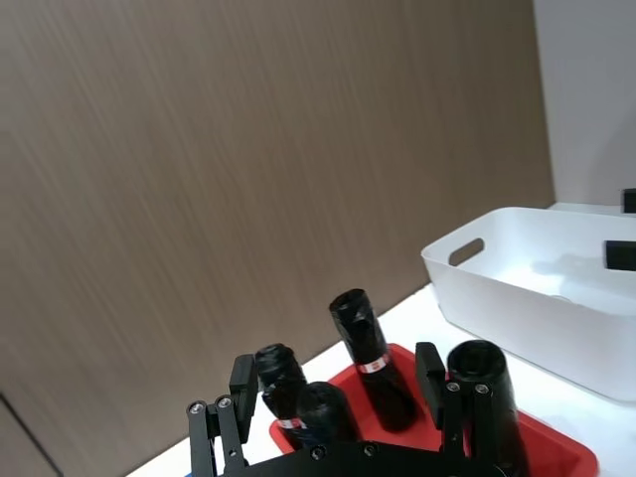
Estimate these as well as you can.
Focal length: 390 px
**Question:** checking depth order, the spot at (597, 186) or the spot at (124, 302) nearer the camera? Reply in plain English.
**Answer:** The spot at (124, 302), by the look of it.

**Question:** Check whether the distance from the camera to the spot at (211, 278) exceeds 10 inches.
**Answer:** Yes

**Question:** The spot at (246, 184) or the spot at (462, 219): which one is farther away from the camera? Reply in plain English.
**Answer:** The spot at (462, 219) sits farther back.

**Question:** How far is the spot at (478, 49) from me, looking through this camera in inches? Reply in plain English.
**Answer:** It's 26.4 inches away.

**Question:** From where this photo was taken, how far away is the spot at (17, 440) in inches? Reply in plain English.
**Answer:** 17.0 inches from the camera.

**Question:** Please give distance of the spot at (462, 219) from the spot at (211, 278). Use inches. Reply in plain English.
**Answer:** They're about 18.4 inches apart.

